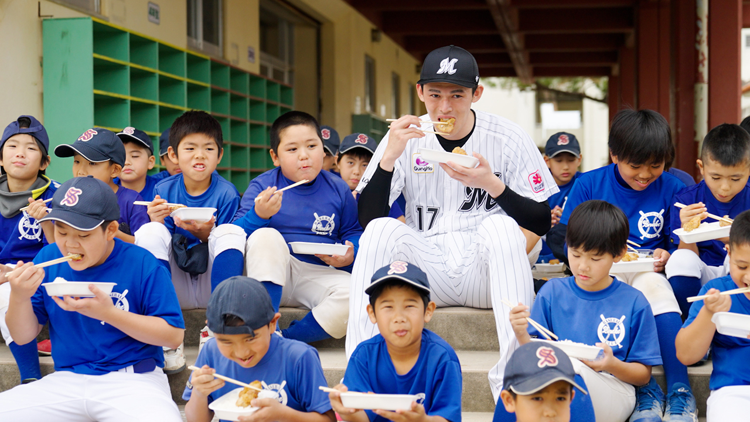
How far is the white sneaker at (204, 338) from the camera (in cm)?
257.8
